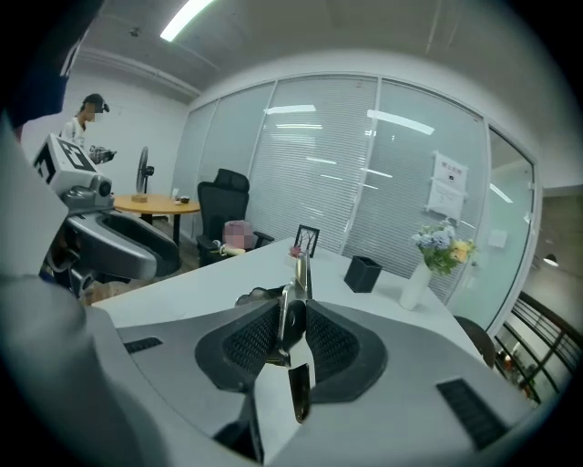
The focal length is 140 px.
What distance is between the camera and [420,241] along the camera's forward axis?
35.3 centimetres

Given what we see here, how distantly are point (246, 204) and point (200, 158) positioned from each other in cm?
126.4

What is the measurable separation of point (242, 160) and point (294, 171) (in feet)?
2.16

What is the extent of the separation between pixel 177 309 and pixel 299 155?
4.149ft

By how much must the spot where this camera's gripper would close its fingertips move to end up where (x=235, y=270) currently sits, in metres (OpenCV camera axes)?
(-0.178, 0.067, 0.314)

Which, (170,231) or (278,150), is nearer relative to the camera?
(278,150)

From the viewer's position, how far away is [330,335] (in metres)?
0.07

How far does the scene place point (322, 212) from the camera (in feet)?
3.59

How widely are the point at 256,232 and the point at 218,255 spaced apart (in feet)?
1.41

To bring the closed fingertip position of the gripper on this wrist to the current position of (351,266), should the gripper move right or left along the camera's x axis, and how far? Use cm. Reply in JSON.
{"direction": "right", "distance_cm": 23.8}

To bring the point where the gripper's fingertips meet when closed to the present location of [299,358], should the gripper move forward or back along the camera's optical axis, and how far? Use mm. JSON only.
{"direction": "forward", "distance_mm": 91}

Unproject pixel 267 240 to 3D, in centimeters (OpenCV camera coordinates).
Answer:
(-23.7, 6.5, 128.6)

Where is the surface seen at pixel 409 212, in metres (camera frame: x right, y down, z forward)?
(0.849, -0.149, 0.821)

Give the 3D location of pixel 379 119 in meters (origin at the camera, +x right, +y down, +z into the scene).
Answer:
(0.693, -0.912, 0.801)

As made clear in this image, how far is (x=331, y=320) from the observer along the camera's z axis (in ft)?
0.25

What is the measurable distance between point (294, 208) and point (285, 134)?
2.359ft

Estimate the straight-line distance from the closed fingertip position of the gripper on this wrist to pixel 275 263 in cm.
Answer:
45.2

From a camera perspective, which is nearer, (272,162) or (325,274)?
(325,274)

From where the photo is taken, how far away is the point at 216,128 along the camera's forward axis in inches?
59.10

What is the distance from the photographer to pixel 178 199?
3.873 ft

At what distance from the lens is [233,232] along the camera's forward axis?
1119mm

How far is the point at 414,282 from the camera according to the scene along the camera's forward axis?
1.281 feet

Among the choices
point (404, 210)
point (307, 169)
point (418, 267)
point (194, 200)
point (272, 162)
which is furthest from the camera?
point (194, 200)

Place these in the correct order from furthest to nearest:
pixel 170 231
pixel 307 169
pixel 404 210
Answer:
pixel 170 231 > pixel 307 169 > pixel 404 210

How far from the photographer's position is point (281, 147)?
1169mm

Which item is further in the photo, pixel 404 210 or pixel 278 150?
pixel 278 150

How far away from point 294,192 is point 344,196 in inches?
16.68
